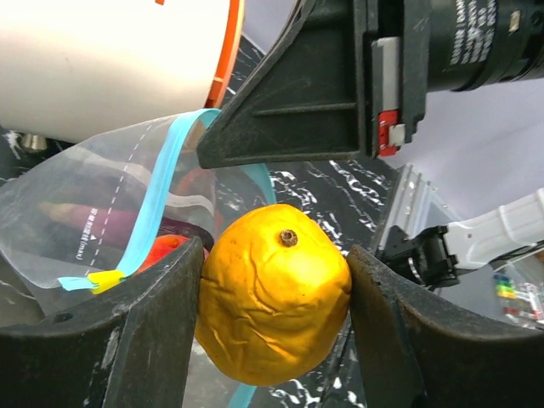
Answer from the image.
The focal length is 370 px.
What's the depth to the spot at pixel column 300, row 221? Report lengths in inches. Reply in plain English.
About 5.1 inches from the camera.
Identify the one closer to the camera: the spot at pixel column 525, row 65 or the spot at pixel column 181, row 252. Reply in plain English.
Should be the spot at pixel column 181, row 252.
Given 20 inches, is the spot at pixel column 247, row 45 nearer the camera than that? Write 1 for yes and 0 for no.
0
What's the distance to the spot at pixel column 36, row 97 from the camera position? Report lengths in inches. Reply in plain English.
Around 12.2 inches.
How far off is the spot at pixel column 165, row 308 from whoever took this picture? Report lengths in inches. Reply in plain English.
Somewhere near 3.3 inches.
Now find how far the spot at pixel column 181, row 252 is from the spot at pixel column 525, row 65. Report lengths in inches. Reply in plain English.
Looks like 6.9 inches.
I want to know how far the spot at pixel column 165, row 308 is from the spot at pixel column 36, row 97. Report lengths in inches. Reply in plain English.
About 12.0 inches, straight-line.
